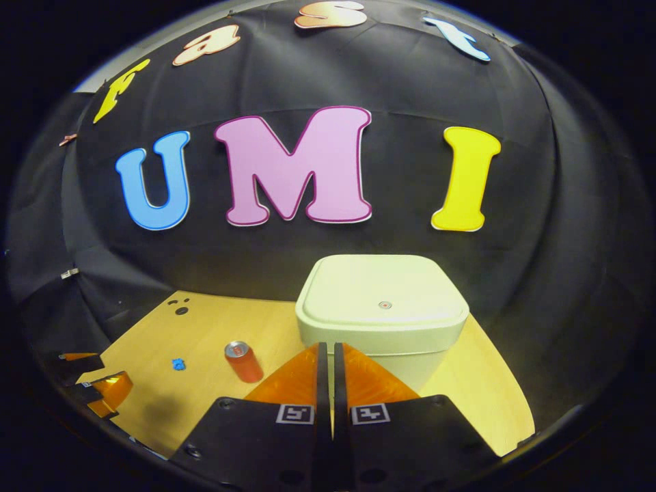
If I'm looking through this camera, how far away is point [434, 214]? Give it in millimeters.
475 millimeters from the camera.
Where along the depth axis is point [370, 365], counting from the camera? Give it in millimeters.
Point [370, 365] sits about 111 millimeters away.
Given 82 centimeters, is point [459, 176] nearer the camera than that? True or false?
True
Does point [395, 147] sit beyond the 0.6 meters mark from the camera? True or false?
False
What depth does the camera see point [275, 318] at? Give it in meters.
Its depth is about 0.610 meters.
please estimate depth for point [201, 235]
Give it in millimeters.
545 millimeters from the camera.
